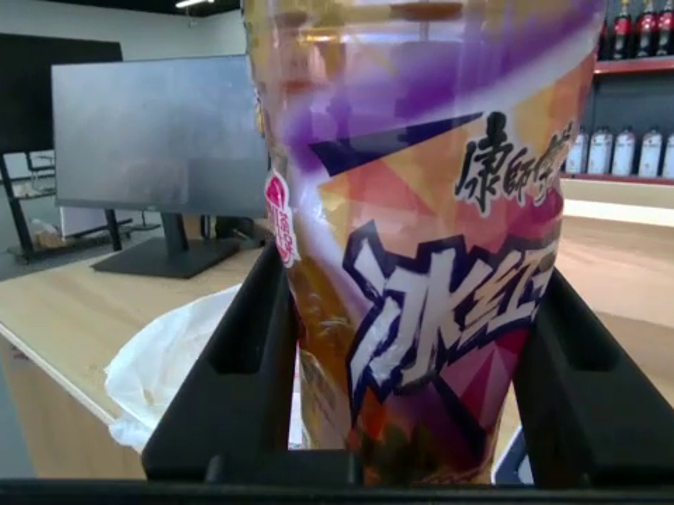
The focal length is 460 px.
What depth would a depth sensor at the camera report for point <524, 330>?
Options: 89 millimeters | 41 millimeters | 191 millimeters
89 millimeters
How far is point <216, 232> beyond point <586, 366> as seen from the camera?
Options: 4129 millimeters | 960 millimeters | 1991 millimeters | 463 millimeters
960 millimeters
Estimate the camera's range to point <607, 112>.
Options: 1904 millimeters | 2798 millimeters
1904 millimeters
From where this photo was taken, how far away is point <111, 107>?
Options: 1995 millimeters | 915 millimeters | 4350 millimeters
915 millimeters
Between point <607, 112> and point <524, 330>, how far is it?
Options: 4466 millimeters | 17982 millimeters | 2226 millimeters | 8962 millimeters
2226 millimeters
